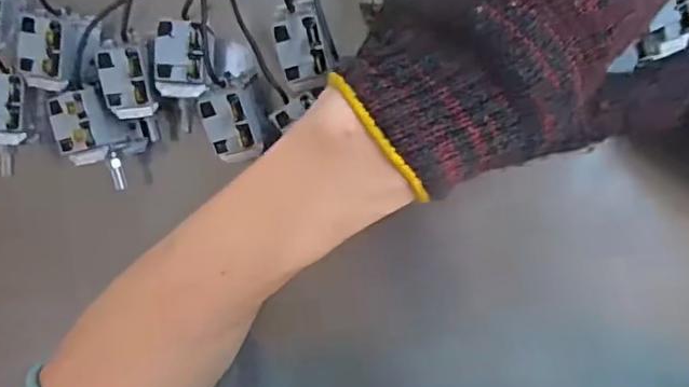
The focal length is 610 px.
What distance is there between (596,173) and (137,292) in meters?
0.40

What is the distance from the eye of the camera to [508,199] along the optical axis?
0.54m

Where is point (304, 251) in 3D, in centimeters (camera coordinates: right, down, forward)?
(-1.6, 2.4, 24.7)

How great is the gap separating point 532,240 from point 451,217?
0.07 m

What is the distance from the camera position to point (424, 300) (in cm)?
52.8

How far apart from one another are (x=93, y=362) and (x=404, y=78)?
0.623 ft

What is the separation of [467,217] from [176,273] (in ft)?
1.09

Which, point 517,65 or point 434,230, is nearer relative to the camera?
point 517,65

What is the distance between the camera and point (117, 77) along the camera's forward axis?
0.970 ft

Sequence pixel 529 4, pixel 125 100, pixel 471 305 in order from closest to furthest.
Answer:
pixel 529 4, pixel 125 100, pixel 471 305

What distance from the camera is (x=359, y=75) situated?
231 mm

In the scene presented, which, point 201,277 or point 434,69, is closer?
point 434,69

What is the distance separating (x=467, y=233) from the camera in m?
0.54

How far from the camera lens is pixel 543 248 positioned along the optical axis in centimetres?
53.1

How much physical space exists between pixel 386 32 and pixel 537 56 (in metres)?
0.06

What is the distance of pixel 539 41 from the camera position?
217 mm

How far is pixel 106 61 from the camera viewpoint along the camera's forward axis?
295 mm

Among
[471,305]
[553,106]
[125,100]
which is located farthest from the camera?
[471,305]

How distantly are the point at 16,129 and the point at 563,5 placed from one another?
268 mm

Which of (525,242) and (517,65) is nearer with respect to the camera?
(517,65)

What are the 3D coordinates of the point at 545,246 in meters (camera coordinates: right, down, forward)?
(0.174, 0.046, 0.531)

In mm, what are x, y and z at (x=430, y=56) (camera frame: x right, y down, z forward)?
(32, -52, 230)

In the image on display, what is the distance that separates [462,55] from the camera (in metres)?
0.23
